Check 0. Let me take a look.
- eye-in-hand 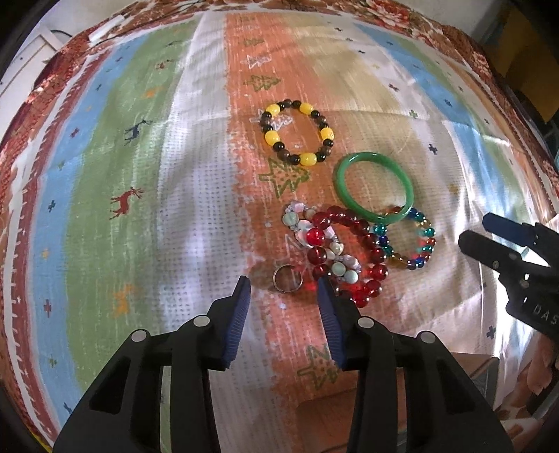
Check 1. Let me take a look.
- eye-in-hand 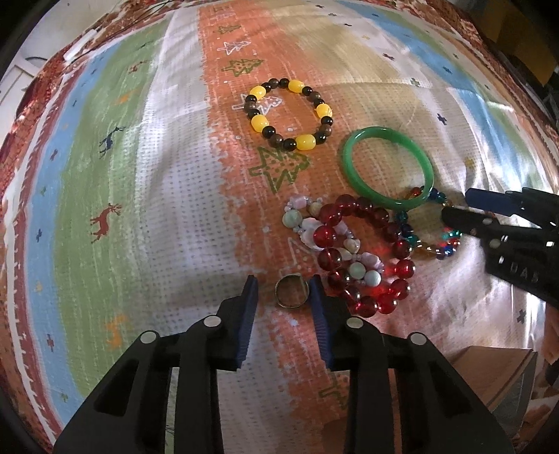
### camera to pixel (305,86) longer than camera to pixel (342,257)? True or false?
true

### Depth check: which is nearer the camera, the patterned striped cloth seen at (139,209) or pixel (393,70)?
patterned striped cloth seen at (139,209)

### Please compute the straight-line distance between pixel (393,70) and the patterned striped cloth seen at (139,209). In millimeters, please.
296

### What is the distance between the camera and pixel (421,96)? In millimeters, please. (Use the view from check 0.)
241

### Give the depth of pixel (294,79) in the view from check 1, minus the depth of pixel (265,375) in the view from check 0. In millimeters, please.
43

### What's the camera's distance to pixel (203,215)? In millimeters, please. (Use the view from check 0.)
152

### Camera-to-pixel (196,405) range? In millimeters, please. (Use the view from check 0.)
40

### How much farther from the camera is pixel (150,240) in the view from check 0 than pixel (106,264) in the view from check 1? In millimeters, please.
27

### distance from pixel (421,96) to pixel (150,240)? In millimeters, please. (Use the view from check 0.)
405

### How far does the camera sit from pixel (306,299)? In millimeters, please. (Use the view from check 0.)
144

